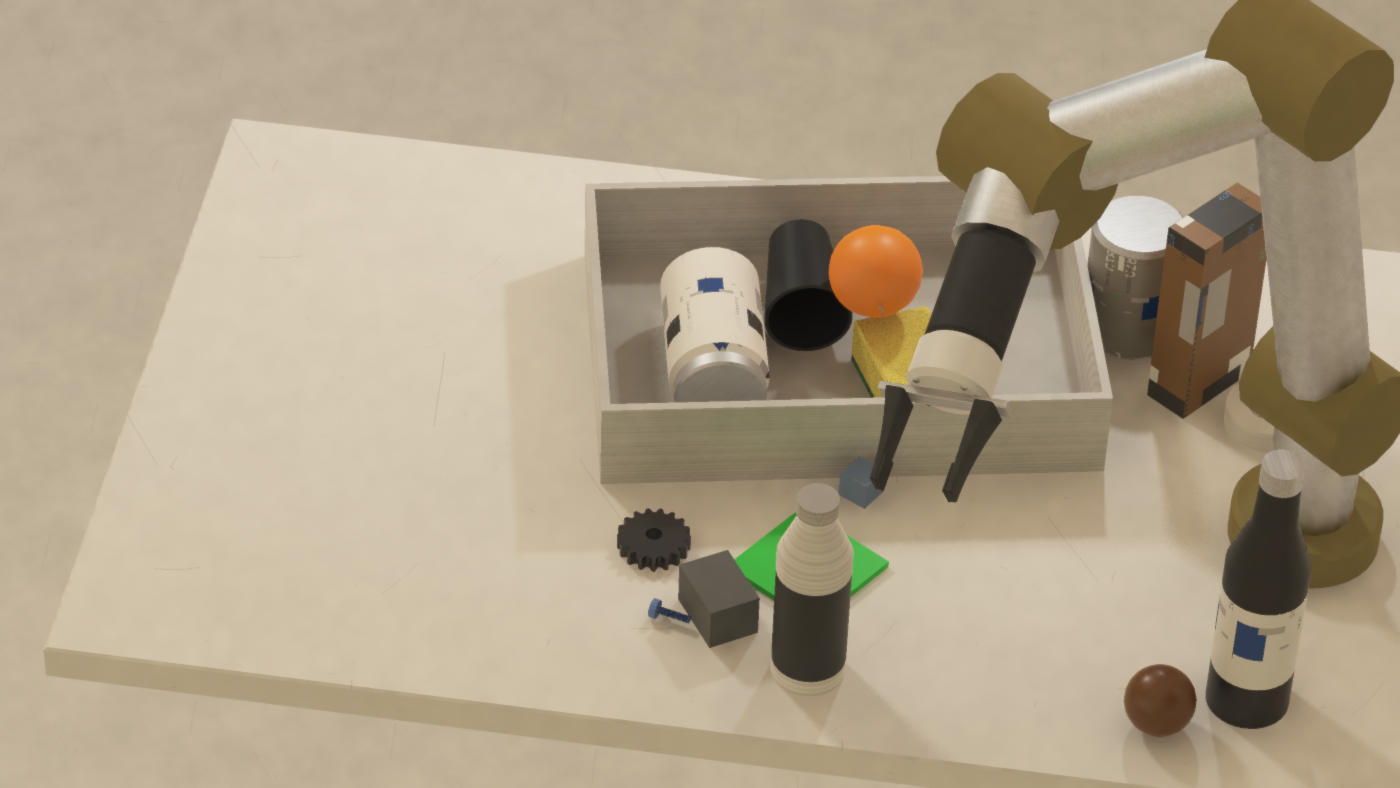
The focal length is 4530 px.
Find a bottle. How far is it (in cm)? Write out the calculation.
Pixel: (1262, 603)
Endpoints: (1221, 582), (1306, 595)
Span in the image = √((1306 - 1221)² + (595 - 582)²) = 86 px
Actual span ≈ 5.9 cm
Distance = focal length · actual span / span in the image = 4530 · 5.9 / 86 = 310.8 cm
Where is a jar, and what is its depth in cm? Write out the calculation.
Pixel: (714, 328)
Endpoints: (664, 330), (762, 321)
Span in the image = √((762 - 664)² + (330 - 321)²) = 98 px
Actual span ≈ 7.5 cm
Distance = focal length · actual span / span in the image = 4530 · 7.5 / 98 = 346.7 cm
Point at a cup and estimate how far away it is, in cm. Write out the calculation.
Pixel: (802, 289)
Endpoints: (780, 226), (818, 349)
Span in the image = √((818 - 780)² + (349 - 226)²) = 129 px
Actual span ≈ 10.1 cm
Distance = focal length · actual span / span in the image = 4530 · 10.1 / 129 = 354.7 cm
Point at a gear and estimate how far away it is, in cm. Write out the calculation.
Pixel: (653, 539)
Endpoints: (617, 540), (690, 540)
Span in the image = 690 - 617 = 73 px
Actual span ≈ 5.4 cm
Distance = focal length · actual span / span in the image = 4530 · 5.4 / 73 = 335.1 cm
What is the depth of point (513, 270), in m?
3.57
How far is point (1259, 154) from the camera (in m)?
3.05
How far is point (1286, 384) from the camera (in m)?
3.23
